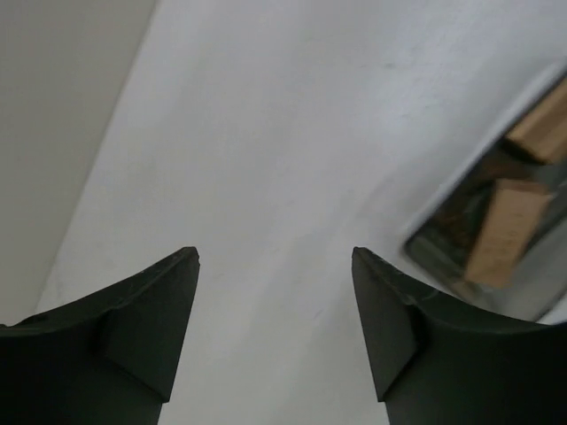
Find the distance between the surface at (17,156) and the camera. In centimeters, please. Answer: Along the camera's viewing axis, the surface at (17,156) is 27.9 centimeters out.
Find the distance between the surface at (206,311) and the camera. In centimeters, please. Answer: Along the camera's viewing axis, the surface at (206,311) is 32.8 centimeters out.
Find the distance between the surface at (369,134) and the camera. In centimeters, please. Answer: Along the camera's viewing axis, the surface at (369,134) is 25.8 centimeters out.
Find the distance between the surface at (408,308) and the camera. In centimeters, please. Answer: Along the camera's viewing axis, the surface at (408,308) is 8.3 centimeters out.
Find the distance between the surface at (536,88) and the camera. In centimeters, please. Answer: Along the camera's viewing axis, the surface at (536,88) is 22.1 centimeters out.
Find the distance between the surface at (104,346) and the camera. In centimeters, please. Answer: Along the camera's viewing axis, the surface at (104,346) is 7.7 centimeters out.
